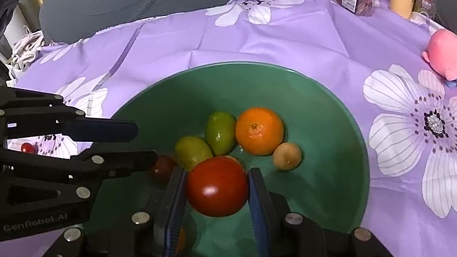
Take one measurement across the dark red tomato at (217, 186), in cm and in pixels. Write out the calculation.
Actual span ≈ 2.9 cm
Edge pixels: (217, 156), (217, 216)
Span in the image = 216 − 156 = 60 px
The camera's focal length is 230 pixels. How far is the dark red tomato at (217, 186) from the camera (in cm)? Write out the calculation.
Depth = focal length × actual span ÷ span in the image = 230 × 2.9 ÷ 60 = 11.1 cm
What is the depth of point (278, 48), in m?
0.316
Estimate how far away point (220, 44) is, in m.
0.376
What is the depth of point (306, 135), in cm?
19.6
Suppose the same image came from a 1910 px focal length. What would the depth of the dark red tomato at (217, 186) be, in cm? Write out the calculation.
Depth = focal length × actual span ÷ span in the image = 1910 × 2.9 ÷ 60 = 92.3 cm
